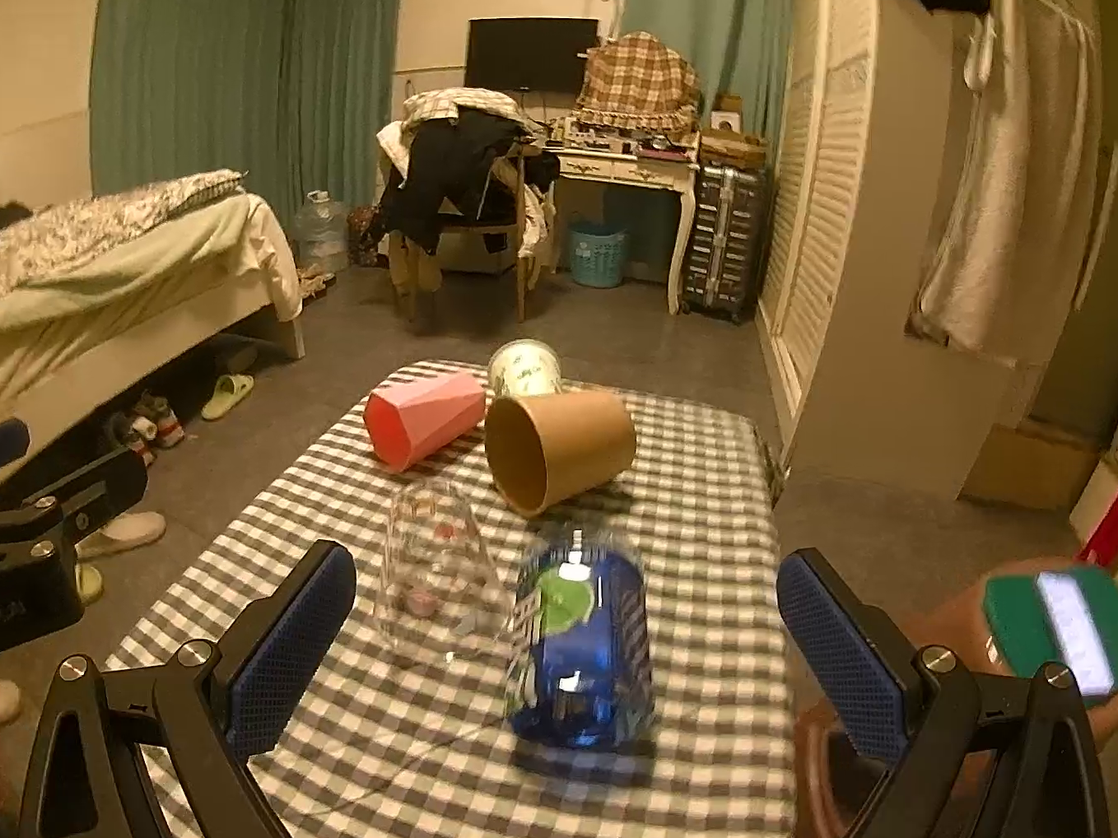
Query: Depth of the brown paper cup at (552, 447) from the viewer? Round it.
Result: around 33cm
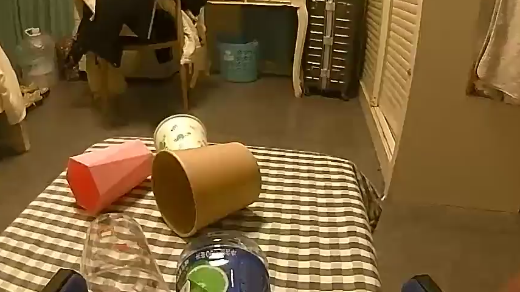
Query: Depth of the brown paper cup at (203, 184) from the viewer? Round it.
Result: around 34cm
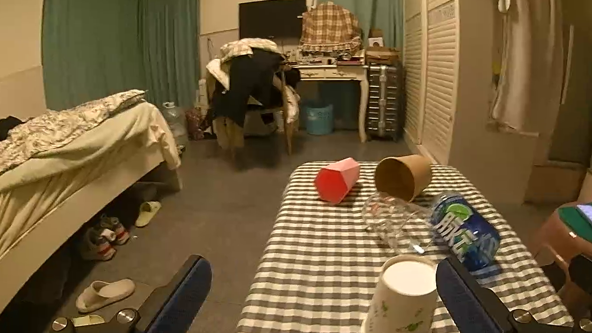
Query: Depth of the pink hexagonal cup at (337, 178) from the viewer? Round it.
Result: around 47cm
